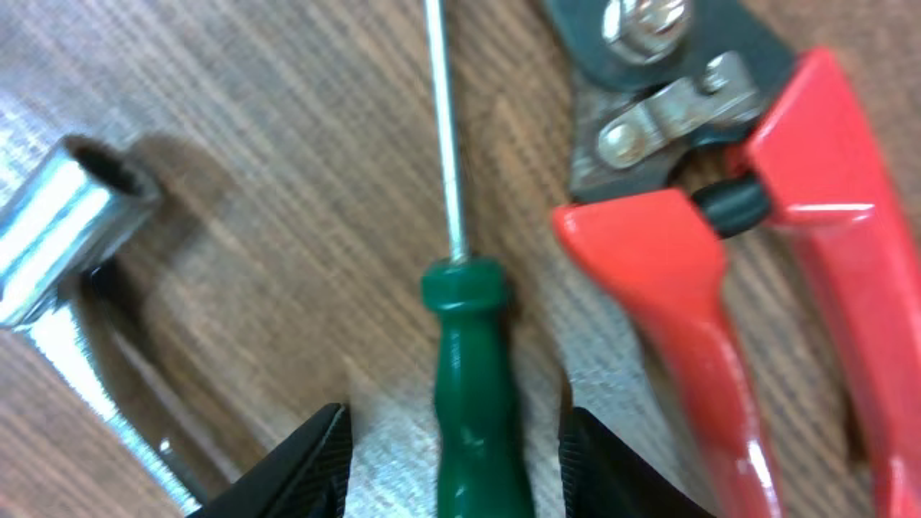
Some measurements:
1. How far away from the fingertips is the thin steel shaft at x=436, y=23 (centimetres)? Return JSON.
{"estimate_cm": 7.7}
